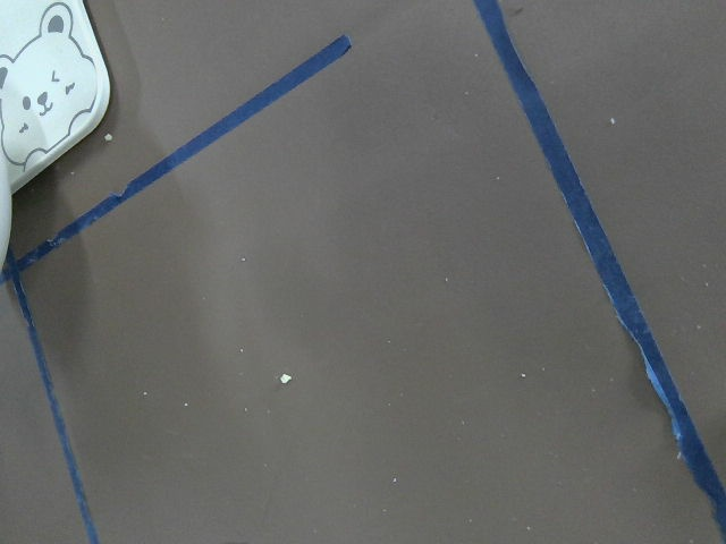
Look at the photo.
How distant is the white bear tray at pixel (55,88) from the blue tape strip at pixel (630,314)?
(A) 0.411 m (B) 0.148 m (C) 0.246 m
A
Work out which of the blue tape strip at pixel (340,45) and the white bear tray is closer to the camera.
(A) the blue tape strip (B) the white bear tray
A
